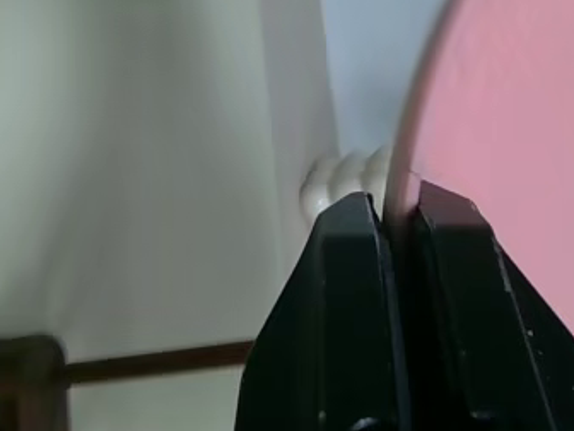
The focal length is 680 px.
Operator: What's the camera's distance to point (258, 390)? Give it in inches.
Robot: ~2.6 in.
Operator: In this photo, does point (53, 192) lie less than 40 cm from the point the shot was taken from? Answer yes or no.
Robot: Yes.
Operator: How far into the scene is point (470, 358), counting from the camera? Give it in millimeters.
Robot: ~64 mm.
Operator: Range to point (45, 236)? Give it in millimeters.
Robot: ~256 mm.
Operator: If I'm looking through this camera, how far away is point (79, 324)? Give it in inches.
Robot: ~10.4 in.
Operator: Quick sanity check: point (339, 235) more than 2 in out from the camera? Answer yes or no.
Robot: Yes.
